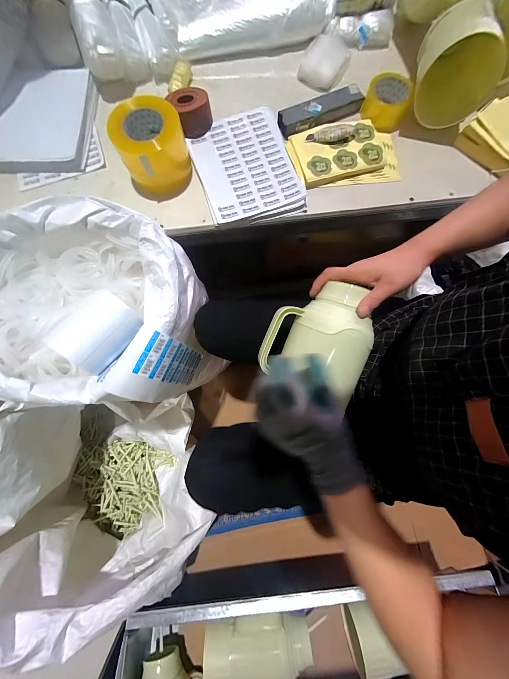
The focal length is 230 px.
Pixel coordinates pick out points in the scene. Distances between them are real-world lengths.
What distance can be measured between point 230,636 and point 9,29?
1527 mm

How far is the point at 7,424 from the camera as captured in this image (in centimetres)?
51.0

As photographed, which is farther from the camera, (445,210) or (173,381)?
(445,210)

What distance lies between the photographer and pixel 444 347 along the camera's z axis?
259mm

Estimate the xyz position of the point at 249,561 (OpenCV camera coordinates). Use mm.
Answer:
(-17, 769, 800)

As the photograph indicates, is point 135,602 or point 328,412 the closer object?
point 328,412

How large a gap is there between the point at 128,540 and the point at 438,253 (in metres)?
1.09

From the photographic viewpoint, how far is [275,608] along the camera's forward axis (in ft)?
1.82

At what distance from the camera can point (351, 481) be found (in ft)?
0.89

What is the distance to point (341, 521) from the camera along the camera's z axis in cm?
27.1

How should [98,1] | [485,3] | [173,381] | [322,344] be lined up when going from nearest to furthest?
[322,344] → [173,381] → [485,3] → [98,1]

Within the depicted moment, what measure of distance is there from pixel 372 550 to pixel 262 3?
107.4cm

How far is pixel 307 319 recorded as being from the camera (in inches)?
13.80

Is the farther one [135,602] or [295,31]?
[295,31]

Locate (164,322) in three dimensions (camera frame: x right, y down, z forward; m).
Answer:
(-0.143, -0.027, 0.369)

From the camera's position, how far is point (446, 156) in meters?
0.54

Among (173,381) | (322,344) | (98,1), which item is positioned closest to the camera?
(322,344)

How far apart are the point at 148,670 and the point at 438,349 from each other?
950mm

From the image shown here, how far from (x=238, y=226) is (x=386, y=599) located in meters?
0.62

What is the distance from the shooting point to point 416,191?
51.9cm

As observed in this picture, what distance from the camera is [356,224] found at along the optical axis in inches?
22.27

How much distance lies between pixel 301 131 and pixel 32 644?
119.3 cm

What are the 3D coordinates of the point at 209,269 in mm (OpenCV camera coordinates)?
(-186, -292, 961)
